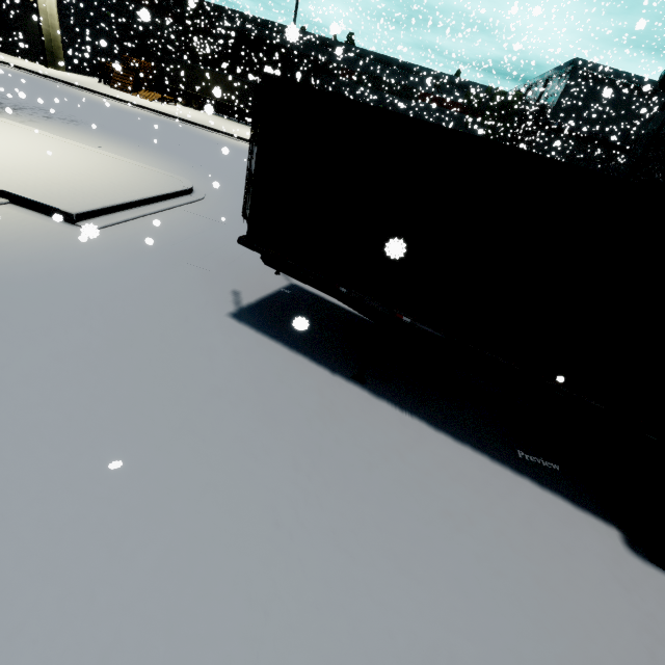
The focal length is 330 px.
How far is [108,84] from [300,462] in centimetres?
4184

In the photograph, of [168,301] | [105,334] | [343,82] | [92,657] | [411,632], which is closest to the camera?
[92,657]

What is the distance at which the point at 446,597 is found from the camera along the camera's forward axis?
3.13 meters

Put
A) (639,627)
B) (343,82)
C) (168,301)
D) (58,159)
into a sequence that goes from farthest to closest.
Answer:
1. (343,82)
2. (58,159)
3. (168,301)
4. (639,627)

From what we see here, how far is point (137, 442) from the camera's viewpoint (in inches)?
142

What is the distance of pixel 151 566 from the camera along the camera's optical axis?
2750mm

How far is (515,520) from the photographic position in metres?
4.02

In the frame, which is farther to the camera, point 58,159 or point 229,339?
point 58,159

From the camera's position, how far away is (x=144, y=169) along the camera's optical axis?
37.1ft

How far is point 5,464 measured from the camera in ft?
10.2

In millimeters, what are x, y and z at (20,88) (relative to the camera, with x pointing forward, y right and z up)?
(19391, -18209, 14210)

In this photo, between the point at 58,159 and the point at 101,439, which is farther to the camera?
the point at 58,159

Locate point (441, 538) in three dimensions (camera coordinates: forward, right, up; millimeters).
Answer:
(3594, 1174, -2229)

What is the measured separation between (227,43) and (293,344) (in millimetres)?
45869

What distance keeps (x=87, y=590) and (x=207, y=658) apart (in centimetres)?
105

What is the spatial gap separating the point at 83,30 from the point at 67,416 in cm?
4570

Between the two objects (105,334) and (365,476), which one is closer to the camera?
(365,476)

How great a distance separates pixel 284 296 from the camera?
7105 mm

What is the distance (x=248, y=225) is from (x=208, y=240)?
392cm

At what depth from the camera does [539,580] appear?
11.5ft

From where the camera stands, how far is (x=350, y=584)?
303cm

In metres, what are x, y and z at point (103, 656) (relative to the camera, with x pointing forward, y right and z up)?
(2.30, -1.58, -2.24)

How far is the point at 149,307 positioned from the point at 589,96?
188 ft
